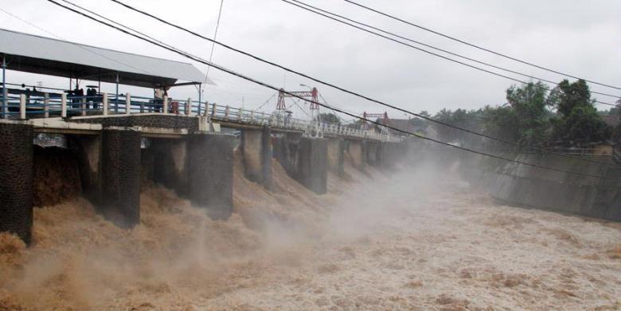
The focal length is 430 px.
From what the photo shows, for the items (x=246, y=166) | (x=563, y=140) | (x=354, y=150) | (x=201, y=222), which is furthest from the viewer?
(x=354, y=150)

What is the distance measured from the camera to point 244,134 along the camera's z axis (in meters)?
27.9

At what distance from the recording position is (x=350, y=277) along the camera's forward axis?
16.1 meters

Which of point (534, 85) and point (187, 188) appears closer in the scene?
point (187, 188)

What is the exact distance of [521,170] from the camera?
3834 cm

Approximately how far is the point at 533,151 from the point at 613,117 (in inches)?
559

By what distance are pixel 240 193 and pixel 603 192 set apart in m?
24.6

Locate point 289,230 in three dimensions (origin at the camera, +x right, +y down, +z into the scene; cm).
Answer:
(-109, 389, 2244)

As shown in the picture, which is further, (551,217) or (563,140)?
(563,140)

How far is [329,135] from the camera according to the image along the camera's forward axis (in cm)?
4275

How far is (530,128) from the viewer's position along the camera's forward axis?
2047 inches

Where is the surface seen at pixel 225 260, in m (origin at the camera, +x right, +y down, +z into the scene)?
(-3.41, 4.21, 17.44)

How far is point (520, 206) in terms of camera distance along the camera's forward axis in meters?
35.4

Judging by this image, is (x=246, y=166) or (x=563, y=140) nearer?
(x=246, y=166)

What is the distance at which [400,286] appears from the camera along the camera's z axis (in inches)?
603

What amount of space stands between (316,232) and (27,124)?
46.7 ft

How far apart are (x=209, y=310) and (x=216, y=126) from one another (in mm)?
11246

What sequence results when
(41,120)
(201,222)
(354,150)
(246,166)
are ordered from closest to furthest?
1. (41,120)
2. (201,222)
3. (246,166)
4. (354,150)

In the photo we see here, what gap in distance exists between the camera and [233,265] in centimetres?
1686

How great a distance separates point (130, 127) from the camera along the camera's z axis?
1627 cm

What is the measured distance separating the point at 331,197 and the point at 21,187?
906 inches

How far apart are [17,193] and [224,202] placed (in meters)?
8.76

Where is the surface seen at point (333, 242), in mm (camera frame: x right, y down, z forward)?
(1126, 4328, 21531)
